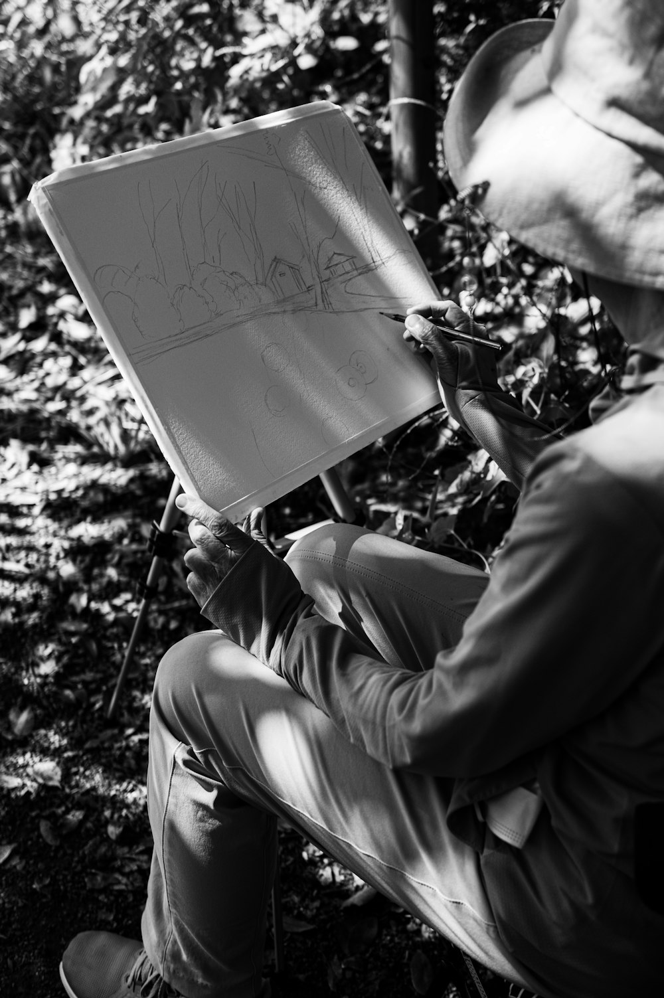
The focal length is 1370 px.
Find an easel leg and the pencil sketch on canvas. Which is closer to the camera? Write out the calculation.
Easel leg: at (147, 594), depth ≈ 160.3 cm
Pencil sketch on canvas: at (257, 297), depth ≈ 141.2 cm
Comparison: 141.2 < 160.3
Closer: pencil sketch on canvas
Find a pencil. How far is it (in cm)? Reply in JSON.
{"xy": [448, 331], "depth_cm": 142.7}
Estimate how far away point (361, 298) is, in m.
1.48
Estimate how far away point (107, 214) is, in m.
1.32
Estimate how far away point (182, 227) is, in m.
1.37
